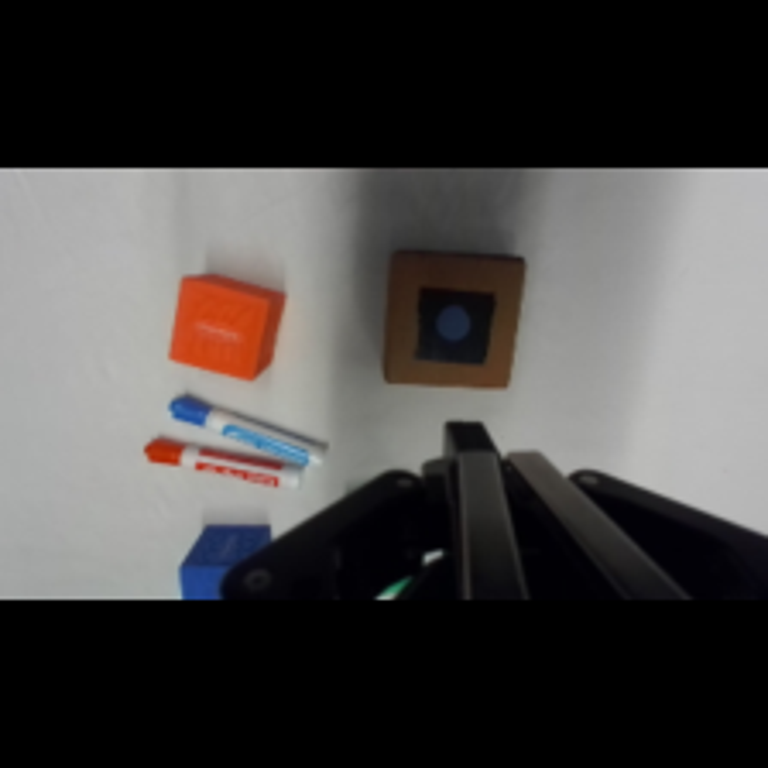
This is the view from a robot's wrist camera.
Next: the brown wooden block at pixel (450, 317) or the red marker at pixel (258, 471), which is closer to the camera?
the brown wooden block
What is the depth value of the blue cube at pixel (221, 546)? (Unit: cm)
33.7 cm
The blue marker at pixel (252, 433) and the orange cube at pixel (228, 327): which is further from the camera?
the blue marker
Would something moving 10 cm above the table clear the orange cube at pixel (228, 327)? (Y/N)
Y
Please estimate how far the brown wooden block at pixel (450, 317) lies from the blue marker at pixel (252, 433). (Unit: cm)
17.7 cm
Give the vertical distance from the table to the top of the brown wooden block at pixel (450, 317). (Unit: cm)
3.8 cm
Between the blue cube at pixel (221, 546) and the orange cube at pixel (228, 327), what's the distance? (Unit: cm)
18.5 cm
